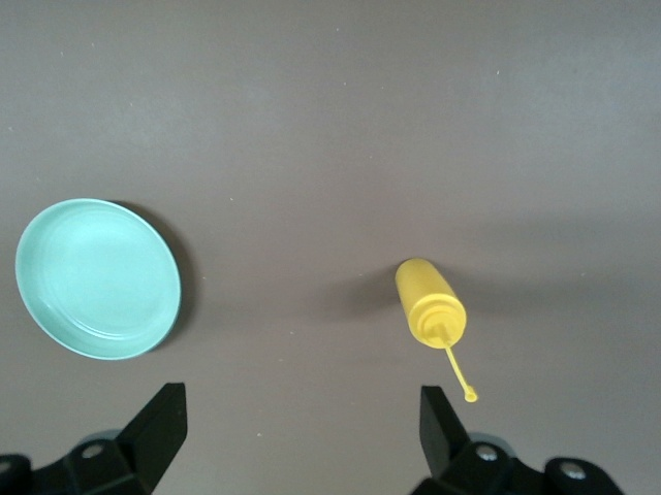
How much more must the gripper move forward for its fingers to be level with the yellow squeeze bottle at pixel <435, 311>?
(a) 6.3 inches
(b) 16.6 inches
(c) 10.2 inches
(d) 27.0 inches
a
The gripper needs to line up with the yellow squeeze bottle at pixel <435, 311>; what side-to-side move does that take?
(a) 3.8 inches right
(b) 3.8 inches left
a
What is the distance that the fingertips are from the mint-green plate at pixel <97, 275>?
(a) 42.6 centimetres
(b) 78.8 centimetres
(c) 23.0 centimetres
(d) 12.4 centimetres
a
